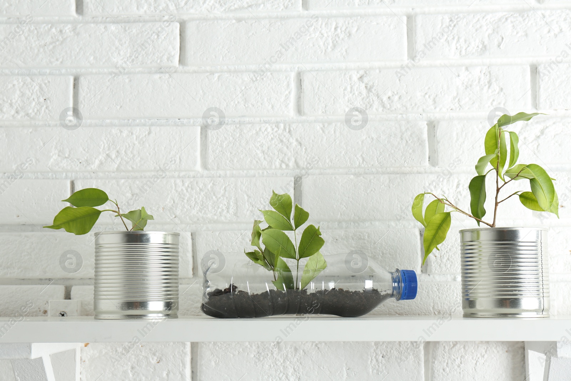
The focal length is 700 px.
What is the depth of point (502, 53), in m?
0.829
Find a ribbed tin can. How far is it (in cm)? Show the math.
Position in the image: (505, 272)
Opposite edges: (490, 228), (519, 316)
Size in the image = sqrt((519 - 490)^2 + (316 - 228)^2) = 93 px
True size ≈ 9.3 cm
Depth = focal length * true size / size in the image = 700 * 9.3 / 93 = 70.0 cm
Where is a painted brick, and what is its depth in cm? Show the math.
Position in the image: (393, 195)
Opposite edges: (304, 195), (531, 212)
Size in the image = sqrt((531 - 304)^2 + (212 - 195)^2) = 228 px
True size ≈ 26.6 cm
Depth = focal length * true size / size in the image = 700 * 26.6 / 228 = 81.7 cm
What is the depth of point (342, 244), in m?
0.807
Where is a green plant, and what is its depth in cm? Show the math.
Position in the image: (478, 185)
Opposite edges: (425, 230), (538, 114)
Size in the image = sqrt((538 - 425)^2 + (230 - 114)^2) = 162 px
True size ≈ 16.5 cm
Depth = focal length * true size / size in the image = 700 * 16.5 / 162 = 71.3 cm
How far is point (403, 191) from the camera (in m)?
0.814
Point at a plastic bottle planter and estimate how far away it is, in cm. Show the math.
Position in the image: (318, 297)
Opposite edges: (203, 288), (415, 286)
Size in the image = sqrt((415 - 203)^2 + (288 - 286)^2) = 212 px
True size ≈ 21.7 cm
Depth = focal length * true size / size in the image = 700 * 21.7 / 212 = 71.7 cm
